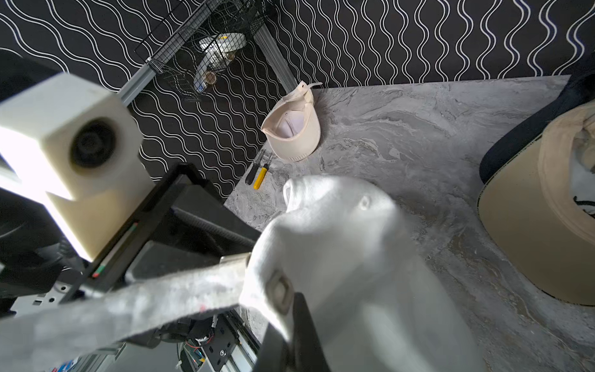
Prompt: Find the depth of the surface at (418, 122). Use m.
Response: 0.526 metres.

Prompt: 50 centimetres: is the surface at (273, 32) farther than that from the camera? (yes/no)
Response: Yes.

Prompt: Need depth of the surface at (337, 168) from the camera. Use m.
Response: 0.579 metres.

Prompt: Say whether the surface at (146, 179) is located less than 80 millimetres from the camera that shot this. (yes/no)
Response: No.

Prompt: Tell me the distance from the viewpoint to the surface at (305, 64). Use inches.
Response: 31.2 inches.

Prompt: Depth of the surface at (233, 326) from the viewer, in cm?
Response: 48.6 centimetres.

